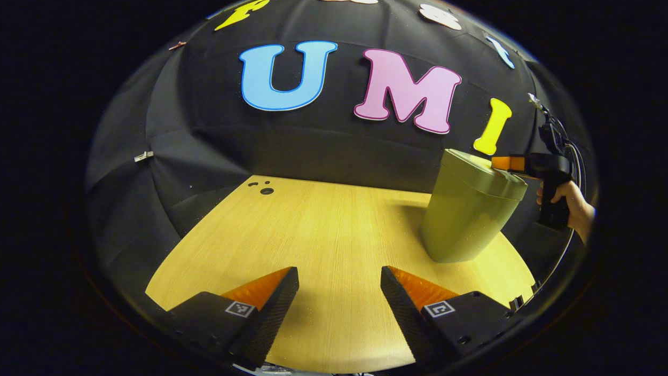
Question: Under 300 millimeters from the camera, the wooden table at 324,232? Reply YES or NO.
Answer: NO

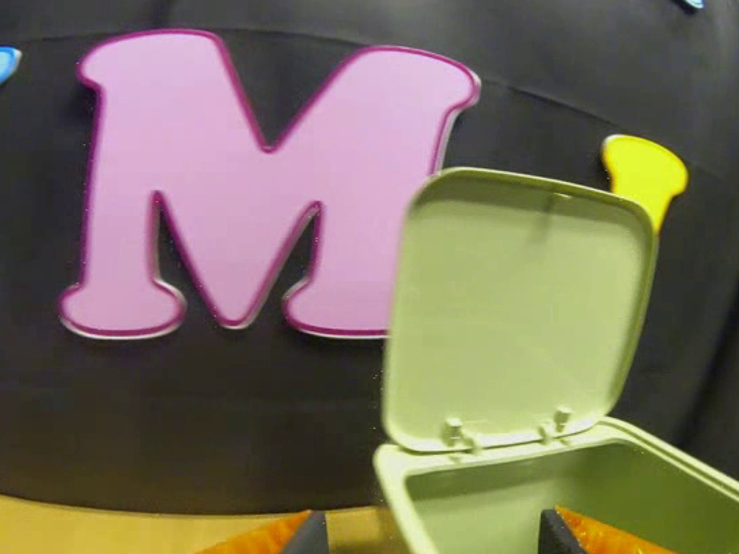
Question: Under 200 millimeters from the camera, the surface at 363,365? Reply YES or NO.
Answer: NO

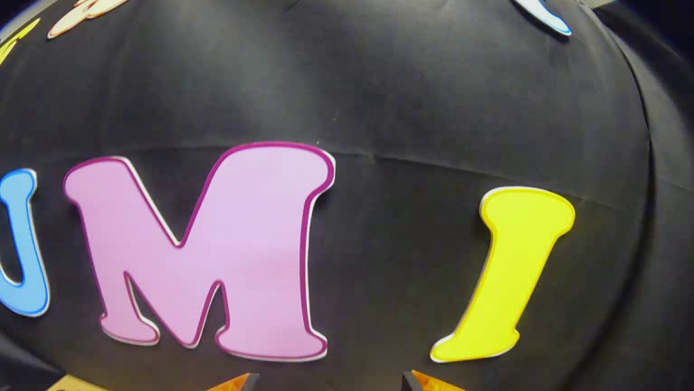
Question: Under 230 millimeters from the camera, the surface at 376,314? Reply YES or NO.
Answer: NO

